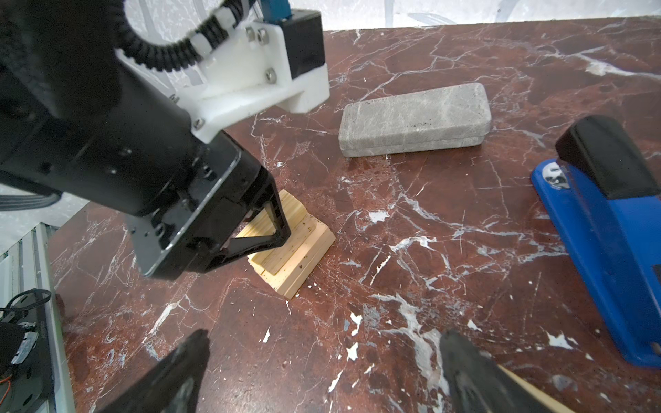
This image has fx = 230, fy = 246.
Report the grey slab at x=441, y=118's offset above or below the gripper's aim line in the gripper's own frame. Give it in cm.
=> 5.6 centimetres up
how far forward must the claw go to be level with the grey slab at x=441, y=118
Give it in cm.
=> 20.0 centimetres
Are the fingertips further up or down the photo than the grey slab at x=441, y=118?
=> Down
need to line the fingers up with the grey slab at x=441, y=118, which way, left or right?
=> Right
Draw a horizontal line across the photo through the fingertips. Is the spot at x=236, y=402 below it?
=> Yes
